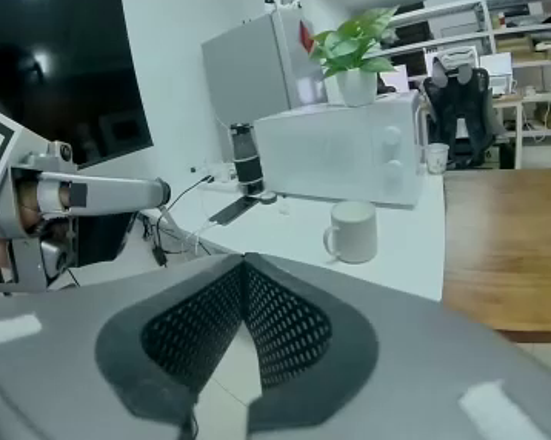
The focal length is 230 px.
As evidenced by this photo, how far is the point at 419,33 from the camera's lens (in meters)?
3.19

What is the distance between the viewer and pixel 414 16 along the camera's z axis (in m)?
2.06

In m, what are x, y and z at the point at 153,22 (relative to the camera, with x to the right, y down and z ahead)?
(-0.640, -0.996, 0.811)

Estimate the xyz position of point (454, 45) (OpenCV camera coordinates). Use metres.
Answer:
(2.418, -1.993, 2.056)

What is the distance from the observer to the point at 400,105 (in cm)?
42.3

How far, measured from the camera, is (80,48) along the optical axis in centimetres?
40.1

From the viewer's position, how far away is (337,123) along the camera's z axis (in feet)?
1.72

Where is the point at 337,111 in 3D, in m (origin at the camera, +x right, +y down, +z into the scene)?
(0.155, -0.250, 0.507)

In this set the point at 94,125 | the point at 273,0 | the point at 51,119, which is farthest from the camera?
the point at 273,0

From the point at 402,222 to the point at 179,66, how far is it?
126.2cm

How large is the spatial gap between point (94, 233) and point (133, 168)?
0.95m

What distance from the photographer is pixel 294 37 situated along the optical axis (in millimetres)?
895

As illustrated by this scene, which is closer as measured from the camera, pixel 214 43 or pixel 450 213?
pixel 450 213

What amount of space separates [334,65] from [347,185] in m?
0.30

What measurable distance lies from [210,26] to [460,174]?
5.011 ft

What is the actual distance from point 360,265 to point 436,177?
423mm

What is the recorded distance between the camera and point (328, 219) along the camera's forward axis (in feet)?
1.94

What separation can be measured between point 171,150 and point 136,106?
1.731 feet

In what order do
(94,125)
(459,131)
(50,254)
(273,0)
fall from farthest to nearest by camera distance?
(459,131), (273,0), (94,125), (50,254)

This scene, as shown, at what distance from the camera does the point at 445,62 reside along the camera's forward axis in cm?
122.4

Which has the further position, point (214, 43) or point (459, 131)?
point (459, 131)

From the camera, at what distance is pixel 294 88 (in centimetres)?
95.0

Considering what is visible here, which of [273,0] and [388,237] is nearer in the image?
[388,237]
